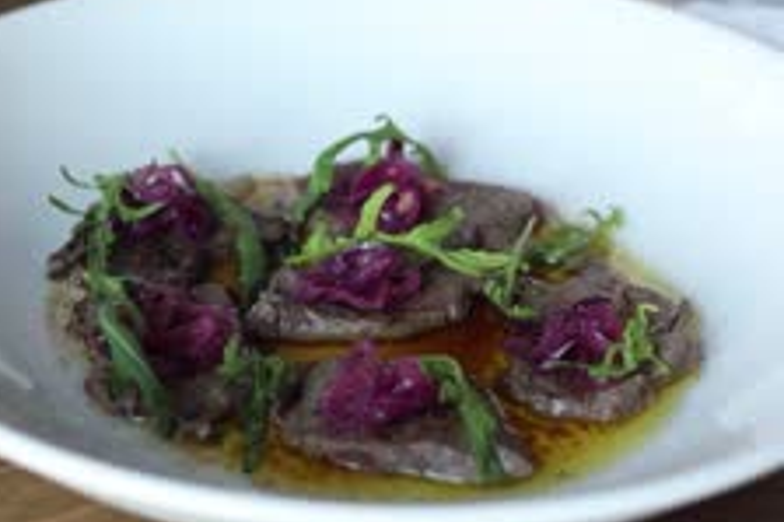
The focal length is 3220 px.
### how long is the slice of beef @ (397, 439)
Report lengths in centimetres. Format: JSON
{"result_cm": 6.0}

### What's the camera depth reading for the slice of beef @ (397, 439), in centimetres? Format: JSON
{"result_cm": 75.0}

